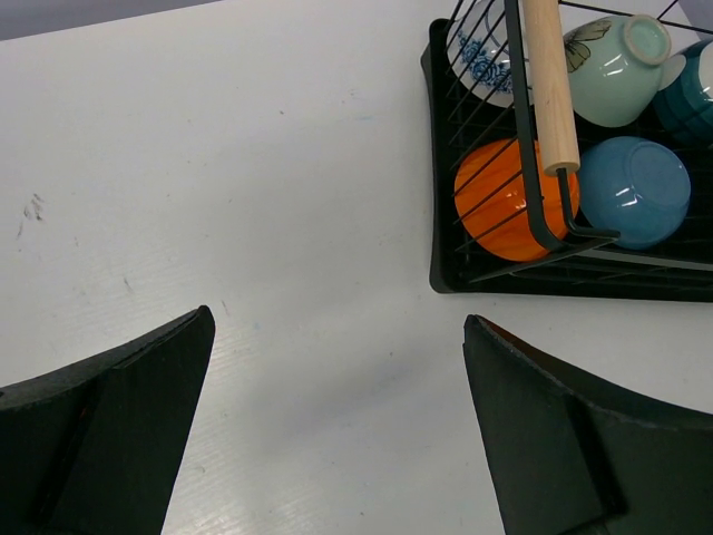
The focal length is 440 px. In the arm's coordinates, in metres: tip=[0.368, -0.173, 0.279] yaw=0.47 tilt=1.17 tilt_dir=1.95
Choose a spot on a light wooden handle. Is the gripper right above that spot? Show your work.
Light wooden handle: at (548, 78)
Where the gripper would land: (288, 367)
Error right in the picture ~ 0.115 m
Error up in the picture ~ 0.140 m
Picture right, in the arm's axes = (cos(yaw), sin(yaw)) = (cos(0.47), sin(0.47)) = (0.892, 0.453)
Picture up, in the arm's axes = (-sin(yaw), cos(yaw)) = (-0.453, 0.892)
Move = error right * picture right + error up * picture up = 0.115 * (0.892, 0.453) + 0.140 * (-0.453, 0.892) = (0.039, 0.177) m
Target = tip + move = (0.368, -0.173) + (0.039, 0.177) = (0.407, 0.004) m
Length of the move = sqrt(0.039**2 + 0.177**2) = 0.181 m
Lined up (within 0.02 m)? 0.181 >= 0.02, so no
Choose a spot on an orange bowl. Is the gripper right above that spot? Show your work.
Orange bowl: at (510, 242)
Where the gripper would land: (288, 367)
Error right in the picture ~ 0.180 m
Error up in the picture ~ 0.104 m
Picture right, in the arm's axes = (cos(yaw), sin(yaw)) = (cos(0.47), sin(0.47)) = (0.892, 0.453)
Picture up, in the arm's axes = (-sin(yaw), cos(yaw)) = (-0.453, 0.892)
Move = error right * picture right + error up * picture up = 0.180 * (0.892, 0.453) + 0.104 * (-0.453, 0.892) = (0.113, 0.174) m
Target = tip + move = (0.368, -0.173) + (0.113, 0.174) = (0.481, 0.001) m
Length of the move = sqrt(0.113**2 + 0.174**2) = 0.207 m
Lined up (within 0.02 m)? 0.207 >= 0.02, so no
